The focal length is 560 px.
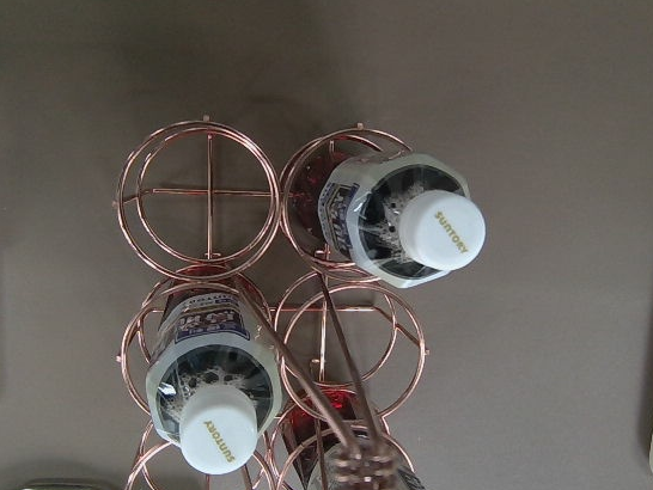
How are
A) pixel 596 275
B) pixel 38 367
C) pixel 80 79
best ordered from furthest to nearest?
pixel 596 275 → pixel 38 367 → pixel 80 79

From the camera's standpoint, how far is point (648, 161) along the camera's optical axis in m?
0.446

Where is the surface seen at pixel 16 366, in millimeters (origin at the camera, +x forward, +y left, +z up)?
(417, 235, -92)

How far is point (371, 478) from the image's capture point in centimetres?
18.9

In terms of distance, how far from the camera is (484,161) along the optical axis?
1.417 ft

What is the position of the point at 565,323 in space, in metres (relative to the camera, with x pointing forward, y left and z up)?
(0.459, -0.197, -0.065)

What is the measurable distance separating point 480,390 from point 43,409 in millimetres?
347

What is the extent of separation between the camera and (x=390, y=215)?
0.830 ft

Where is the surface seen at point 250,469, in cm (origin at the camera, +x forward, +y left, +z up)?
(44.9, 6.2, -18.3)

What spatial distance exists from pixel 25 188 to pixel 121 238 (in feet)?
0.245

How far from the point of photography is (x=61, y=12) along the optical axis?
38.4 cm

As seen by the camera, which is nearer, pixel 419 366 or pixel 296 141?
pixel 296 141

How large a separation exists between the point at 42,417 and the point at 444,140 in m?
0.375

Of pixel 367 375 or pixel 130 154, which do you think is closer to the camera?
pixel 130 154

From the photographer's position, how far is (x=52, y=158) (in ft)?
1.304

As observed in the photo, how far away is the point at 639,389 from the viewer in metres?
0.476

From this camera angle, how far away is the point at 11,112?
1.280 ft

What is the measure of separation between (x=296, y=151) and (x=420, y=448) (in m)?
0.265

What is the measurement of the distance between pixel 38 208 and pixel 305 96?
0.210 m

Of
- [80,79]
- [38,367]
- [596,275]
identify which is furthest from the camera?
[596,275]

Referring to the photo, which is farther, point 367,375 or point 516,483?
point 516,483

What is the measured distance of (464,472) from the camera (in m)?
0.471

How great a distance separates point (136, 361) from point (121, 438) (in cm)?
6.5
